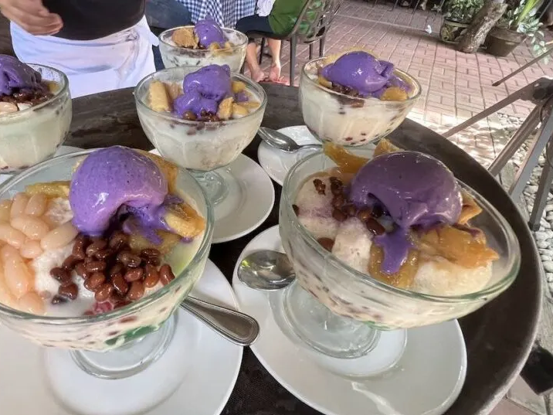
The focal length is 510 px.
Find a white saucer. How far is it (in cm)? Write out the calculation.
Location: (358, 395)
Opposite edges: (241, 310), (456, 395)
Size in pixels = √((456 - 241)² + (395 - 310)²) = 231 px
Real size ≈ 11.6 cm
Depth = focal length × real size / size in pixels = 510 × 11.6 / 231 = 25.6 cm
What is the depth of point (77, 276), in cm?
23.8
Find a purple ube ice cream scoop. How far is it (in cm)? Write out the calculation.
Location: (406, 197)
Opposite edges: (385, 272), (421, 153)
Size in pixels = √((421 - 385)² + (272 - 153)²) = 124 px
Real size ≈ 6.1 cm
Depth = focal length × real size / size in pixels = 510 × 6.1 / 124 = 25.1 cm
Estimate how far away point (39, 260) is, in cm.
24.2
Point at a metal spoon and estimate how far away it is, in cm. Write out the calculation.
Location: (224, 321)
Opposite edges: (182, 301), (258, 336)
Size in pixels = √((258 - 182)² + (336 - 301)²) = 84 px
Real size ≈ 4.3 cm
Depth = focal length × real size / size in pixels = 510 × 4.3 / 84 = 26.1 cm
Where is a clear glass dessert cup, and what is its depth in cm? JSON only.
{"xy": [110, 328], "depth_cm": 22.2}
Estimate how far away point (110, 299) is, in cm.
22.6
